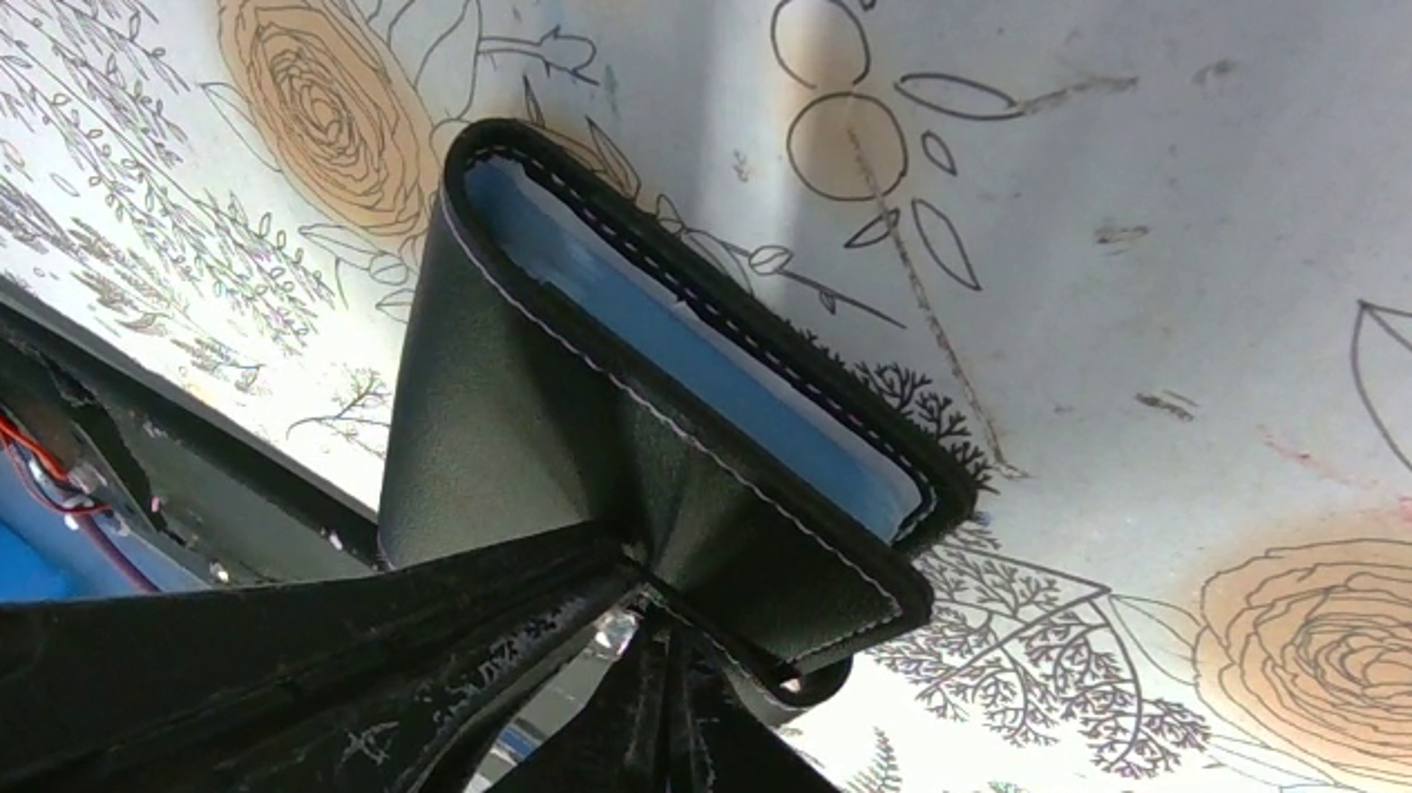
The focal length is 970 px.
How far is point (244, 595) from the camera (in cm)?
9.8
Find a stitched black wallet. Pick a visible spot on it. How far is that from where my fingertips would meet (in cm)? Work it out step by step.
Where the fingertips would meet: pixel (669, 644), depth ≈ 14.9 cm
Stitched black wallet: pixel (615, 400), depth ≈ 11.7 cm
Ahead = object depth - fingertip depth = 11.7 - 14.9 = -3.2 cm
Right of the fingertips ≈ -0.6 cm
Down from the fingertips ≈ -3.3 cm
Total distance = √(ahead² + right² + down²) = √((-3.2)² + (-0.6)² + (-3.3)²) = 4.6 cm
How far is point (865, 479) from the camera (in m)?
0.11
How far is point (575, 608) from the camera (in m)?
0.13
